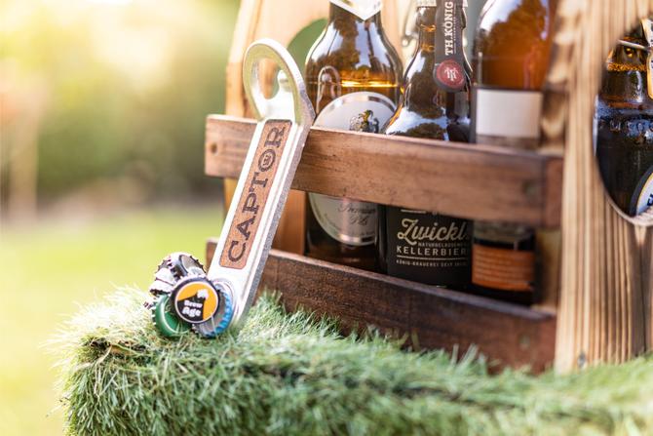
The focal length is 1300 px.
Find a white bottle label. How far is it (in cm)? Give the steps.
Position in the image: (343, 209)
Opposite edges: (343, 242), (361, 92)
Span in pixels = √((361 - 343)² + (242 - 92)²) = 151 px
True span ≈ 10.6 cm
Distance = focal length · true span / span in pixels = 1300 · 10.6 / 151 = 91.3 cm
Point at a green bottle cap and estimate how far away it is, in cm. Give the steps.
Position in the image: (167, 319)
Opposite edges: (157, 299), (177, 336)
Span in pixels = √((177 - 157)² + (336 - 299)²) = 42 px
True span ≈ 2.6 cm
Distance = focal length · true span / span in pixels = 1300 · 2.6 / 42 = 80.5 cm
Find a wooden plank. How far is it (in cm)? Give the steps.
Position in the image: (410, 174)
Opposite edges: (206, 144), (559, 194)
Span in pixels = √((559 - 206)² + (194 - 144)²) = 357 px
True span ≈ 21.6 cm
Distance = focal length · true span / span in pixels = 1300 · 21.6 / 357 = 78.7 cm
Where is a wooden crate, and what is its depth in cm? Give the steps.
Position in the image: (437, 191)
Opposite edges: (206, 144), (554, 314)
Span in pixels = √((554 - 206)² + (314 - 144)²) = 387 px
True span ≈ 23.6 cm
Distance = focal length · true span / span in pixels = 1300 · 23.6 / 387 = 79.3 cm
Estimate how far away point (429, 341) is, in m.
0.80
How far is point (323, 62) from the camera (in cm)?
94.9
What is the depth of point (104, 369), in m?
0.82
